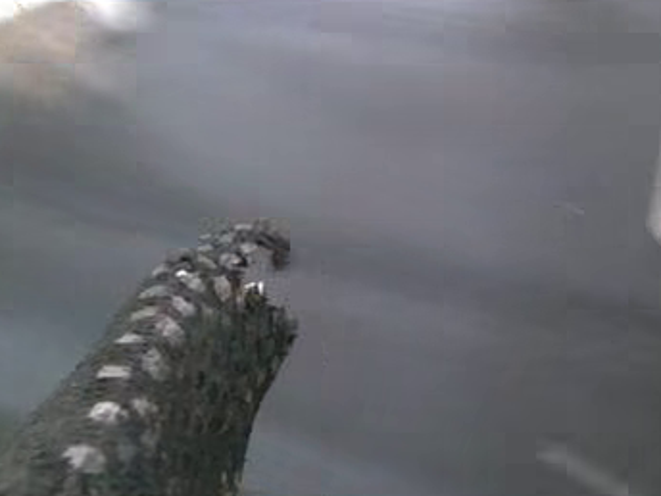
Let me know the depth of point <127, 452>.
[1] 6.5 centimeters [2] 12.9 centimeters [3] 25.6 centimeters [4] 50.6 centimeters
1
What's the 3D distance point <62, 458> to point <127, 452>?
0.5 centimeters.
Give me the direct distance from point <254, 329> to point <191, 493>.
2.4 centimeters.
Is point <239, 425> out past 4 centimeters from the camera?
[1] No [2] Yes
2
